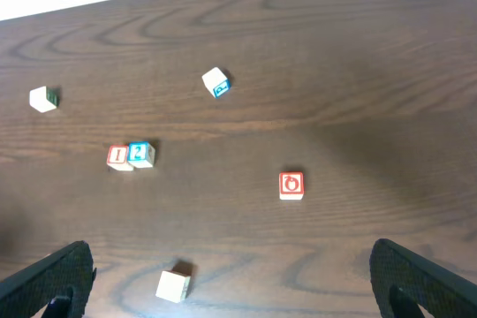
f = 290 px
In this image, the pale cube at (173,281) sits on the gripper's left.
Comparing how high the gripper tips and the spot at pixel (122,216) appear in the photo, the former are lower.
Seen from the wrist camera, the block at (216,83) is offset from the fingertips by 0.019 meters left.
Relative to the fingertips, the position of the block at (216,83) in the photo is higher.
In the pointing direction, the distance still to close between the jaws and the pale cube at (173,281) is 0.189 meters.
